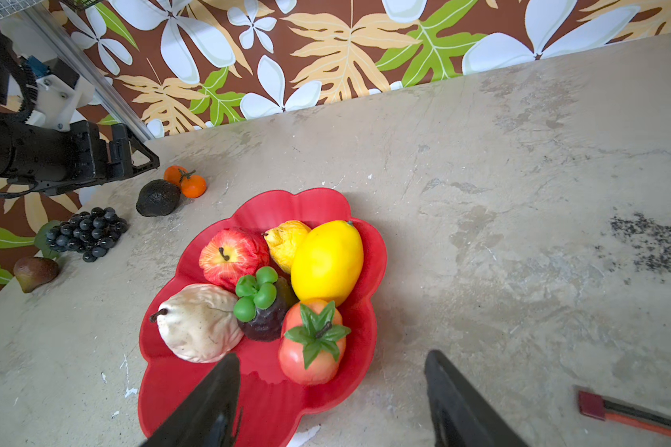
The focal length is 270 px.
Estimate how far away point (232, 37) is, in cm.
55.2
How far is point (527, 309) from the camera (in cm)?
22.1
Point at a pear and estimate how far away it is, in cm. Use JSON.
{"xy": [36, 271], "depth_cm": 44.8}
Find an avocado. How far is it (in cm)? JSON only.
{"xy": [160, 194], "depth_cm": 45.3}
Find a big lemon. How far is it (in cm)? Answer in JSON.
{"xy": [326, 267], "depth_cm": 23.0}
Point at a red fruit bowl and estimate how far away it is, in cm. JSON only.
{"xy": [273, 402], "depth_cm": 22.8}
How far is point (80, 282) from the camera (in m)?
0.445
